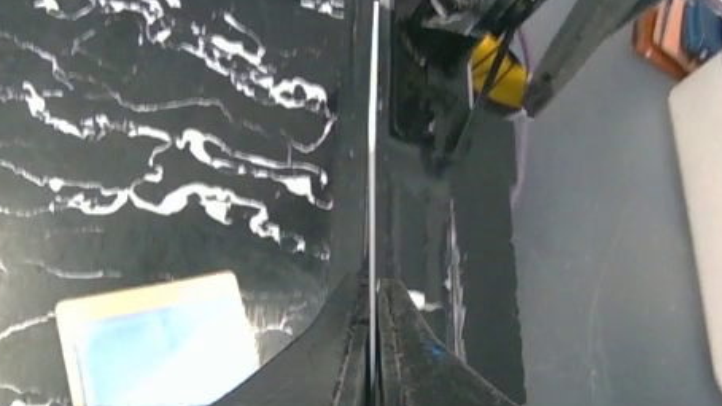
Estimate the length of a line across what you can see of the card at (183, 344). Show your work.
Physical span ≈ 10.5 cm
Edges: (66, 366), (254, 331)
Span in pixels = √((254 - 66)² + (366 - 331)²) = 191 px
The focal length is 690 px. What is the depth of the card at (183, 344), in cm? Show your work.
Depth = focal length · physical span / span in pixels = 690 · 10.5 / 191 = 37.9 cm
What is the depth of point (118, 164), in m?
0.433
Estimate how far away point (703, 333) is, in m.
0.590
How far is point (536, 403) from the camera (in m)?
0.488
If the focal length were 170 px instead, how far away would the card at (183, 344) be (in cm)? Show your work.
Depth = focal length · physical span / span in pixels = 170 · 10.5 / 191 = 9.3 cm
